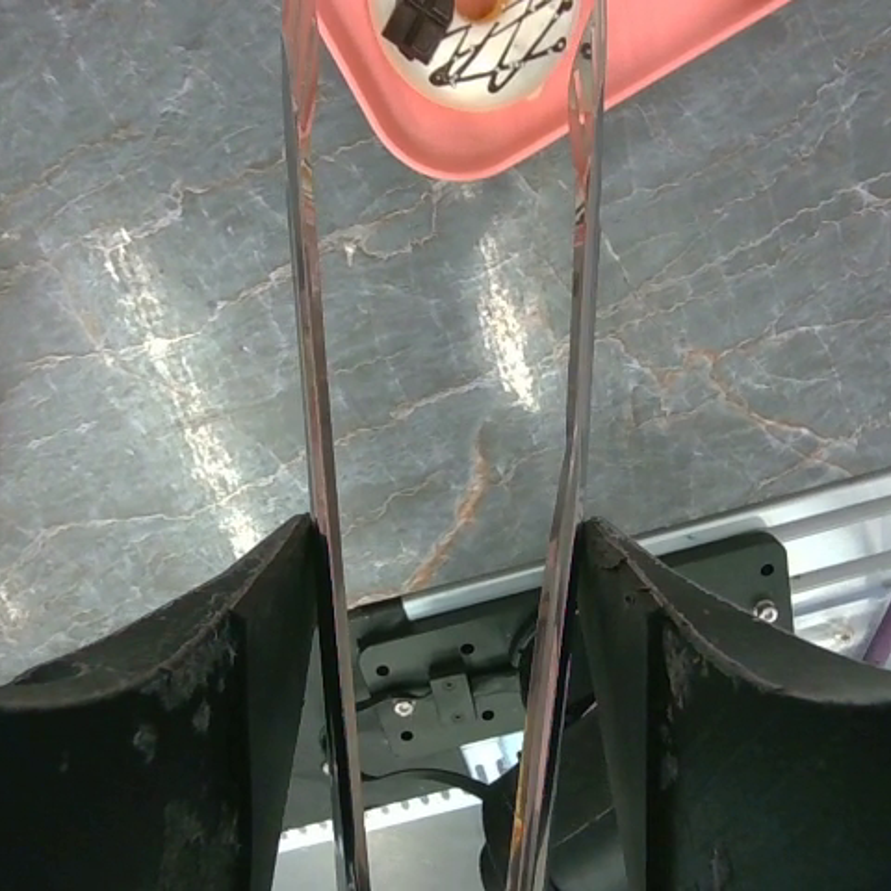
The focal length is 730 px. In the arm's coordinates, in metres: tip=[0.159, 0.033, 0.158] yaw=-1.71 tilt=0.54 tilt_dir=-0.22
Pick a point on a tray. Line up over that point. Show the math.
Tray: pixel (450, 143)
Spot straight below the gripper: (429, 362)
Gap right in the image ≈ 0.009 m
Gap up in the image ≈ 0.081 m
Image right, in the arm's axes = (cos(yaw), sin(yaw)) = (cos(-1.71), sin(-1.71)) = (-0.139, -0.990)
Image up, in the arm's axes = (-sin(yaw), cos(yaw)) = (0.990, -0.139)
Move = gap right · image right + gap up · image up = 0.009 · (-0.139, -0.990) + 0.081 · (0.990, -0.139) = (0.079, -0.020) m
New position = tip + move = (0.159, 0.033) + (0.079, -0.020) = (0.238, 0.013) m
Distance to move = √(0.079² + (-0.020)²) = 0.081 m
Lined up before moving (within 0.02 m)? 0.081 ≥ 0.02, so no
